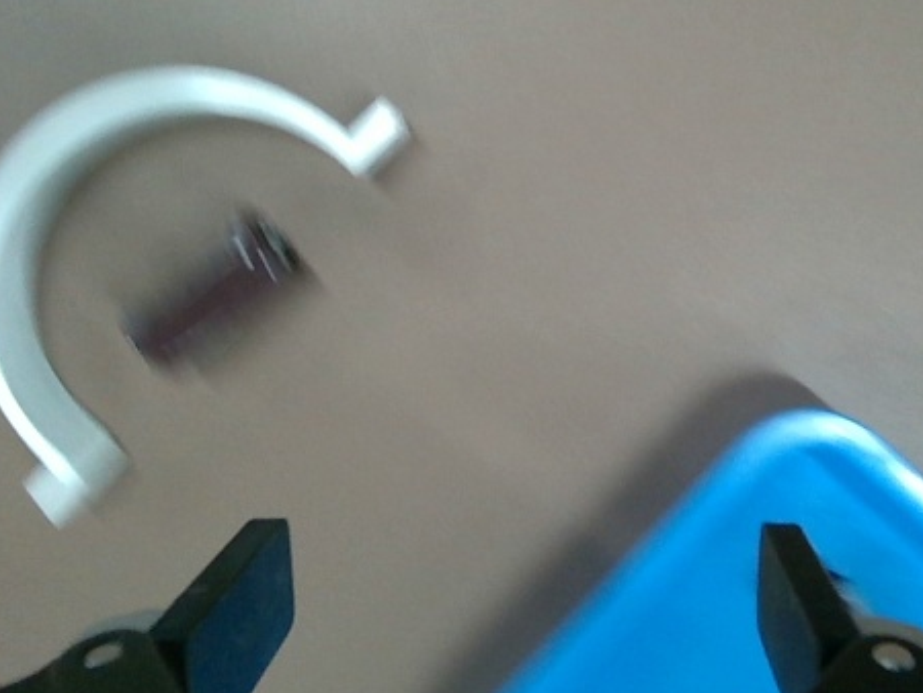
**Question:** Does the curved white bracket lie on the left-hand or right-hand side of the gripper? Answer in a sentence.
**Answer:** Relative to my fingers, the curved white bracket is on my left.

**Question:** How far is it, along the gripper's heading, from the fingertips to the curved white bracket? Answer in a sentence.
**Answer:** The forward offset of the curved white bracket from the gripper's fingertips along the gripper's pointing direction is 5.1 inches.

